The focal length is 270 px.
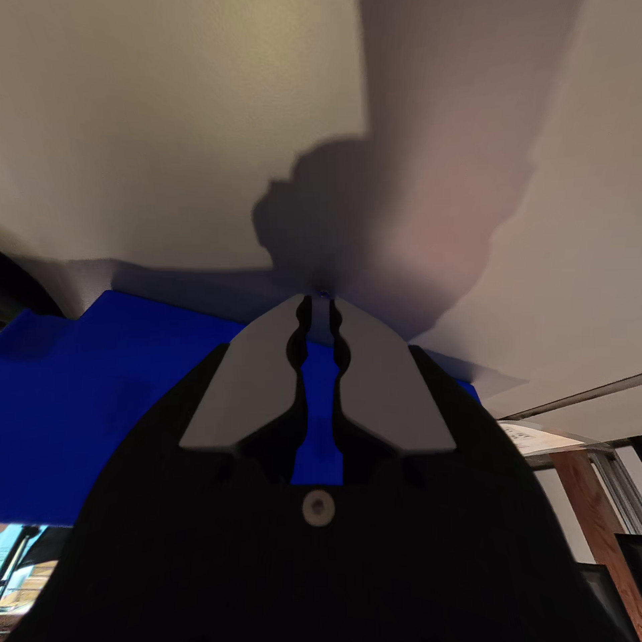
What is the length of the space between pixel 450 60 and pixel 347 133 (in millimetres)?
30

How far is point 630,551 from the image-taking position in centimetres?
59.6

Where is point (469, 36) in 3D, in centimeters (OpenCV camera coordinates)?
(3.6, -6.9, 6.6)

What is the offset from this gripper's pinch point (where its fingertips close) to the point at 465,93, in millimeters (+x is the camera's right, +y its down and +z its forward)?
(40, -52, -68)

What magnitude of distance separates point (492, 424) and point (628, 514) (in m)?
4.366

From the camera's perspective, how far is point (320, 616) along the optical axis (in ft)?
0.123

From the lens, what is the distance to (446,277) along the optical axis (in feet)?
0.426

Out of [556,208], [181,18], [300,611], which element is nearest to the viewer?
[300,611]

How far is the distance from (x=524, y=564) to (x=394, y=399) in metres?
0.038

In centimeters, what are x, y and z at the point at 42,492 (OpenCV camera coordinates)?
(-9.4, 5.8, 9.1)

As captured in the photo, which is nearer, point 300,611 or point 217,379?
point 300,611

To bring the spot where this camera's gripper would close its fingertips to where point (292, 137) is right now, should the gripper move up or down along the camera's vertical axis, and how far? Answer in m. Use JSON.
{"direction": "up", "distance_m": 0.048}

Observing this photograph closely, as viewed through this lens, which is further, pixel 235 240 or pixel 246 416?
pixel 235 240

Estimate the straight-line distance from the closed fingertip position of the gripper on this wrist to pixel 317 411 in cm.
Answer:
6.1

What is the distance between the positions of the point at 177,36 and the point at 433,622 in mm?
129

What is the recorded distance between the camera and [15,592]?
13.508 ft

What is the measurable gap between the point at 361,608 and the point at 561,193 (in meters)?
0.130

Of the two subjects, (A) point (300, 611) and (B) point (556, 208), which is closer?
(A) point (300, 611)

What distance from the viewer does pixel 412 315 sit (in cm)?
15.5

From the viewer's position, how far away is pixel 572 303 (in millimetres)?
140

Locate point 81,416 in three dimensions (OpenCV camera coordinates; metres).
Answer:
(-0.096, 0.038, 0.108)

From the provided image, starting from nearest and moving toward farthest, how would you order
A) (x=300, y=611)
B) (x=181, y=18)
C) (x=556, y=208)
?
(x=300, y=611) → (x=181, y=18) → (x=556, y=208)

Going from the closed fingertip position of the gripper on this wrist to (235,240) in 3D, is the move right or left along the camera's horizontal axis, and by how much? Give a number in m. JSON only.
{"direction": "left", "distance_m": 0.037}

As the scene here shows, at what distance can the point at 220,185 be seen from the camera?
9.9 centimetres

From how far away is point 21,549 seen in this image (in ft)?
4.146

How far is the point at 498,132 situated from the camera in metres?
0.081

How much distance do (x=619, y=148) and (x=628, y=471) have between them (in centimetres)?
449.9
